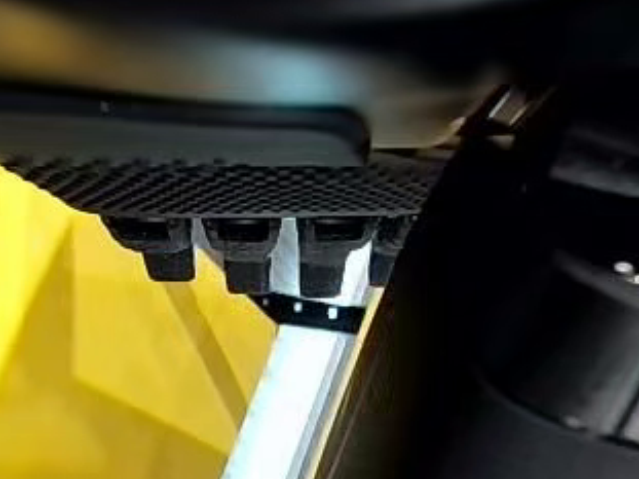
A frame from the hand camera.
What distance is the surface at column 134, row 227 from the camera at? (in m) 0.157
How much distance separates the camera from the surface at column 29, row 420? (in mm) 478
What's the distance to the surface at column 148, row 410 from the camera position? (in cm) 59.1
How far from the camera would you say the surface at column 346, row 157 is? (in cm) 6.8
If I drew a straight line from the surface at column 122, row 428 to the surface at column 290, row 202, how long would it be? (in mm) 524
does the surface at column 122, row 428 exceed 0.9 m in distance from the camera No.
